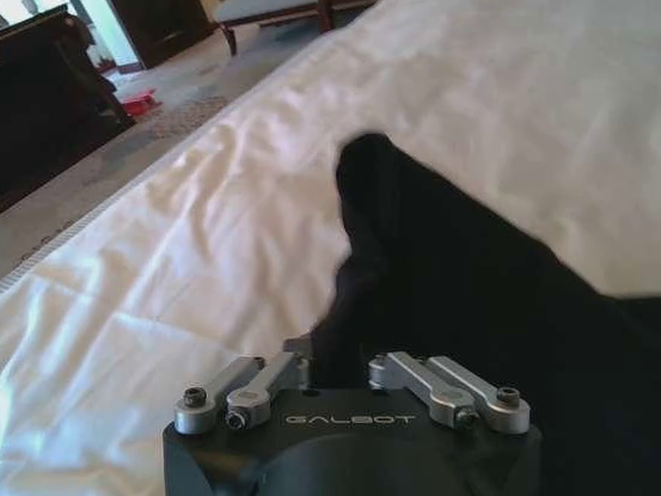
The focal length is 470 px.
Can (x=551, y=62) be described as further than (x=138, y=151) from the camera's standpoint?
No

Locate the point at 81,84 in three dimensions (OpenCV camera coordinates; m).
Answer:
(-1.641, -1.082, 2.985)

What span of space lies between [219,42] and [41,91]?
1.99m

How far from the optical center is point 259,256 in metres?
0.43

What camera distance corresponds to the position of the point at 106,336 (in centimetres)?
40.9

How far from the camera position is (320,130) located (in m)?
0.58

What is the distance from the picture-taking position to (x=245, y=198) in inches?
19.98

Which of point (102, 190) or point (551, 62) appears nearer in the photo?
point (551, 62)

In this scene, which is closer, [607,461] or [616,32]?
[607,461]

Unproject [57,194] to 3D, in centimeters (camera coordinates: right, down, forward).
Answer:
(-152.8, -30.2, 254.1)

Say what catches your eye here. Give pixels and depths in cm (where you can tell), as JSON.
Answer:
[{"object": "dark clothes", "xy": [472, 298]}, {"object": "white bed", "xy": [173, 250], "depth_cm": 48.3}]

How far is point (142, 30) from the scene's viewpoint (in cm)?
428.7

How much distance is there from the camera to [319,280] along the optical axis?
1.264ft

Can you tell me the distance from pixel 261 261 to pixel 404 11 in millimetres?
713

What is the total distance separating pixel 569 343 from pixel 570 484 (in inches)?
2.85

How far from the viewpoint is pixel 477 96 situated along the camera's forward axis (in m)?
0.54

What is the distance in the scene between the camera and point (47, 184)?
8.950 feet

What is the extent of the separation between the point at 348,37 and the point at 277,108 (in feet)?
1.05
